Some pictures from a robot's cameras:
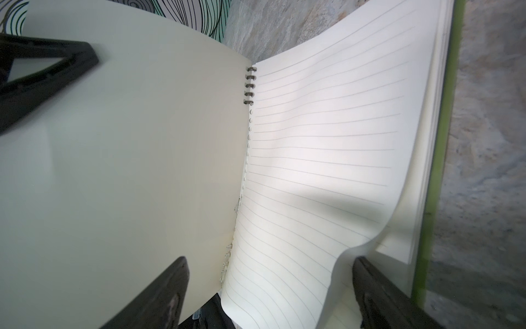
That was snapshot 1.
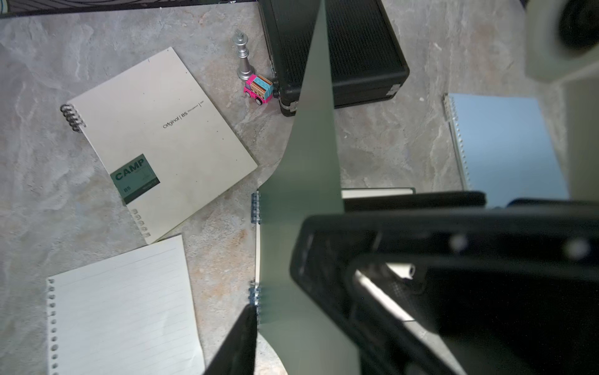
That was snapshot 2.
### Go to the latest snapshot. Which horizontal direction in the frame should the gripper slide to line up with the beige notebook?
left

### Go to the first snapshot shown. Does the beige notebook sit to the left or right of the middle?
left

